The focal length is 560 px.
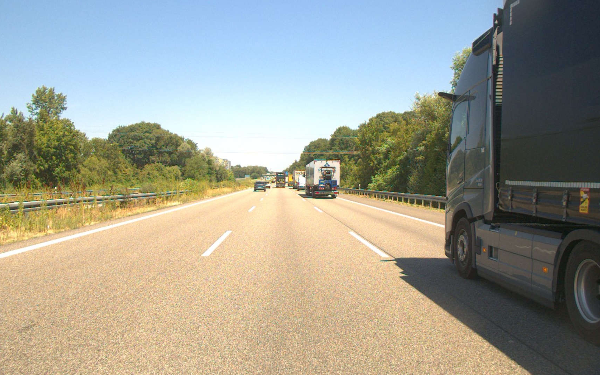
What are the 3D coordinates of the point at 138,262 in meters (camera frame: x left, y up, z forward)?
(3.07, -1.37, 10.70)

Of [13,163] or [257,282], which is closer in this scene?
[257,282]

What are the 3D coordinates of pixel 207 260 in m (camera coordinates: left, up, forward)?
(1.81, -1.36, 11.05)

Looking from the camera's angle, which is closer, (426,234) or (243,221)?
(426,234)

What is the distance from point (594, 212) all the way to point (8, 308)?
21.6 ft

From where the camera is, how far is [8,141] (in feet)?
191

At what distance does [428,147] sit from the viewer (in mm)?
48290

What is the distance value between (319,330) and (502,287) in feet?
11.0

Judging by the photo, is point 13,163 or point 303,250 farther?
point 13,163

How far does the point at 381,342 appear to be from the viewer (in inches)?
220

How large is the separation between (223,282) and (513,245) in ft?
13.9

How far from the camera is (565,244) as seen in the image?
6.10 m

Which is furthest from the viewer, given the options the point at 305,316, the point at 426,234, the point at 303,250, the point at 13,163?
the point at 13,163

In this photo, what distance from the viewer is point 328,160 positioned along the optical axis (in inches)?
2131

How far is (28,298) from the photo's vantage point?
744 cm

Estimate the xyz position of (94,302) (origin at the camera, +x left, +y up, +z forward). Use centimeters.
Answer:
(261, -140, 714)

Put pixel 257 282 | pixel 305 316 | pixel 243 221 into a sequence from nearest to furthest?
pixel 305 316, pixel 257 282, pixel 243 221

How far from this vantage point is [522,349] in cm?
528

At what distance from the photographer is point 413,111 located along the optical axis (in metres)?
53.4

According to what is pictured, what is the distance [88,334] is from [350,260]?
633 centimetres

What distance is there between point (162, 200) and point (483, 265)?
30.3 meters

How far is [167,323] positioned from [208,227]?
41.7 feet

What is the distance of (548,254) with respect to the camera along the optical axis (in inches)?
254
